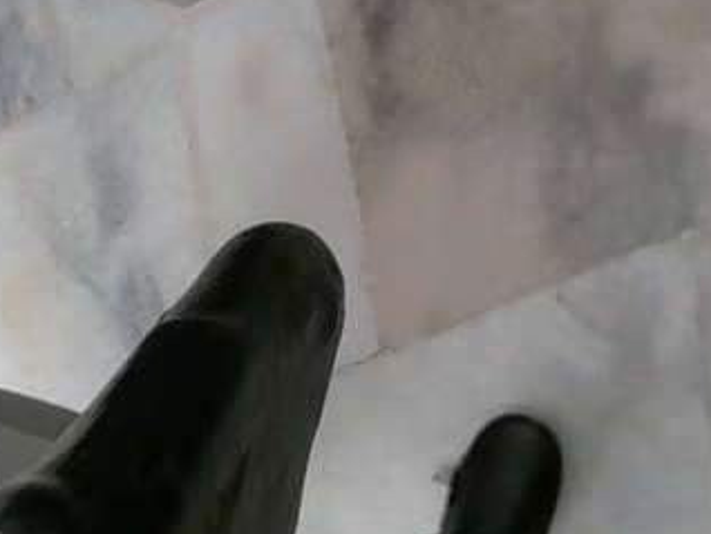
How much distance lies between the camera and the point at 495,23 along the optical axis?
620mm

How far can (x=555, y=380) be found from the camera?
0.60 metres

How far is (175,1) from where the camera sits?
2.245ft

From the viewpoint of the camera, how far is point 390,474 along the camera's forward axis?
632 mm

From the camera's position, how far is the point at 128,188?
69.3cm

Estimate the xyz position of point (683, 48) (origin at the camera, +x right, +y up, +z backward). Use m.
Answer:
(0.226, 0.151, -0.586)

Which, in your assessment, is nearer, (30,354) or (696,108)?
(696,108)

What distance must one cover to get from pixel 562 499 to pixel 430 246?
0.19 metres

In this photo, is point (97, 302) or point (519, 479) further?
point (97, 302)

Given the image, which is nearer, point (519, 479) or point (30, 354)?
point (519, 479)

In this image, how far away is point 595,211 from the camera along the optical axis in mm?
598

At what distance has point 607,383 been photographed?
1.942ft

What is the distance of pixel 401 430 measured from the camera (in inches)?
24.81

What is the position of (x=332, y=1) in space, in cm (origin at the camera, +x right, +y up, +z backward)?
(-1.7, 19.5, -65.1)

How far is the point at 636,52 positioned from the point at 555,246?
0.15 meters

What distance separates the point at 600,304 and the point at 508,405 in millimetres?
93

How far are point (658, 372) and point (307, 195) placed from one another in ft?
0.90

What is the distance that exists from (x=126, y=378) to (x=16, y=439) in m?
0.34

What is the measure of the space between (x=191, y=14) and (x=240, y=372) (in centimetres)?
64.9

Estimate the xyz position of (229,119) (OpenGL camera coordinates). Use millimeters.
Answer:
(-91, 109, -670)

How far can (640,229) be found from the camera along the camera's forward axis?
590 millimetres
